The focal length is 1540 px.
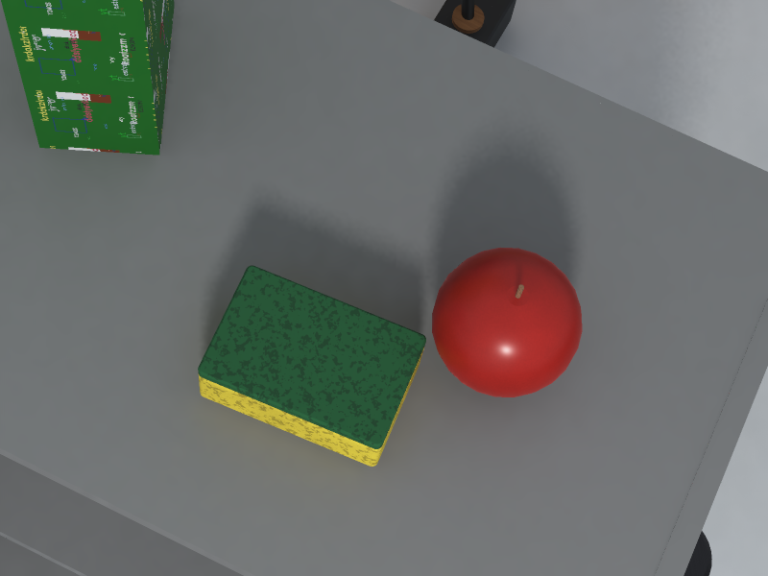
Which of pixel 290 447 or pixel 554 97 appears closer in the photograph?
pixel 290 447

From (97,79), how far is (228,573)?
350 mm

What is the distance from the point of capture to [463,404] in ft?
2.441

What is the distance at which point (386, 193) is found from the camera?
0.785 meters

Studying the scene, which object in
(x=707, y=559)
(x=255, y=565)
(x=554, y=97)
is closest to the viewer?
(x=255, y=565)

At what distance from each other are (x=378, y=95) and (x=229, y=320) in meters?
0.163

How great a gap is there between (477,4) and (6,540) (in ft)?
1.958

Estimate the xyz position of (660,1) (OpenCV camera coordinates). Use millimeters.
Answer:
(253, -263, 1413)

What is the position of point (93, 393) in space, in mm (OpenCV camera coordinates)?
(-138, 50, 731)

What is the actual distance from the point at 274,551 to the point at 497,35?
0.750 meters

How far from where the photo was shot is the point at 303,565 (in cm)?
70.7

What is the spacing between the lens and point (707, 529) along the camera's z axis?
1221 millimetres

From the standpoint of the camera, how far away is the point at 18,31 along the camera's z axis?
0.679 meters

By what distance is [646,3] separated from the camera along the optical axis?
4.629ft

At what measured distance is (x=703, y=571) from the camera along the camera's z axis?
3.548 ft

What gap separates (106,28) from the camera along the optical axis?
0.675 m

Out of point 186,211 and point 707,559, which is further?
point 707,559
